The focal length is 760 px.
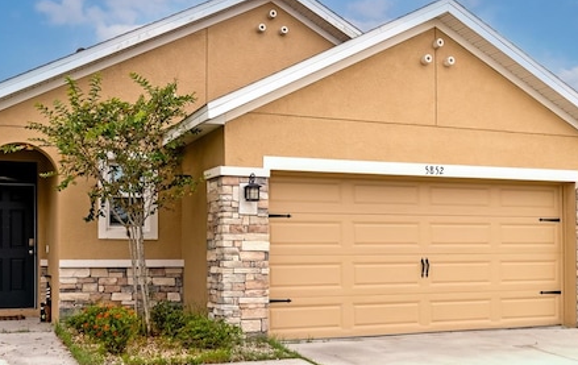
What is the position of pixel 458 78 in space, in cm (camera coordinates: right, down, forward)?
(243, -149, 1090)

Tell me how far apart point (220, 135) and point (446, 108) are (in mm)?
3357

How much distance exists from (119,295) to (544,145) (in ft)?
22.1

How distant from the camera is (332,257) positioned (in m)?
10.3

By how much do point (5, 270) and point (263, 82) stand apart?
6096 millimetres

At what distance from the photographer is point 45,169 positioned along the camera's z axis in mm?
12442

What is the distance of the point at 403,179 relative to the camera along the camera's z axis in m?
10.8

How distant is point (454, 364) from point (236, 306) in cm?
268

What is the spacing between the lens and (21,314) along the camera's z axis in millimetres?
12506

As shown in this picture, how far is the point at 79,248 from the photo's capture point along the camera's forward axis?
11057mm

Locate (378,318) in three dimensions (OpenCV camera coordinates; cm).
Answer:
(123, 187, 1053)

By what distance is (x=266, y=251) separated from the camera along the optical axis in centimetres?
963

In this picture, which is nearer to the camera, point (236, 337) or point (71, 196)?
point (236, 337)

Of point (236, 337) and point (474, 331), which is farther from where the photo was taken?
point (474, 331)

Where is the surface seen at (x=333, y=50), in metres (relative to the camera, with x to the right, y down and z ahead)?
(0.58, -1.72, 9.87)

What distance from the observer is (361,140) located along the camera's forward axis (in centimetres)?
1029

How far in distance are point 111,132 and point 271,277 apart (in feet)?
9.13

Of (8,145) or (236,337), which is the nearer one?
(236,337)

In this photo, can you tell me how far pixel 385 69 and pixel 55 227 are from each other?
5365 mm

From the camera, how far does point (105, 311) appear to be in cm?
919

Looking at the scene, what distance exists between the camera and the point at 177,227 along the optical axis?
11.6m
